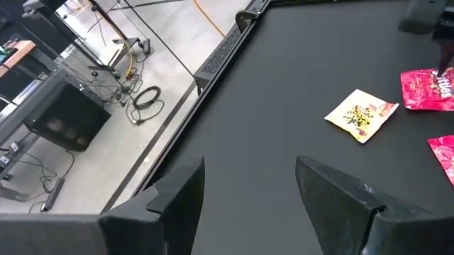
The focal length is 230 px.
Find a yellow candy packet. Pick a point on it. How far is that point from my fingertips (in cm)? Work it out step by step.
Where the fingertips would meet: at (250, 169), depth ≈ 11.0 cm
Yellow candy packet: at (360, 115), depth ≈ 36.8 cm
Ahead = object depth - fingertip depth = 36.8 - 11.0 = 25.8 cm
Right of the fingertips ≈ 20.1 cm
Down from the fingertips ≈ -4.2 cm
Straight-line distance = sqrt(ahead^2 + right^2 + down^2) = sqrt(25.8^2 + 20.1^2 + (-4.2)^2) = 33.0 cm
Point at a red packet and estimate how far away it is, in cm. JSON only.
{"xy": [428, 93], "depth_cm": 34.2}
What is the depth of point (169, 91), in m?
2.185
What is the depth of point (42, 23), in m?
2.364
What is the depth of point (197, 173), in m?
0.090
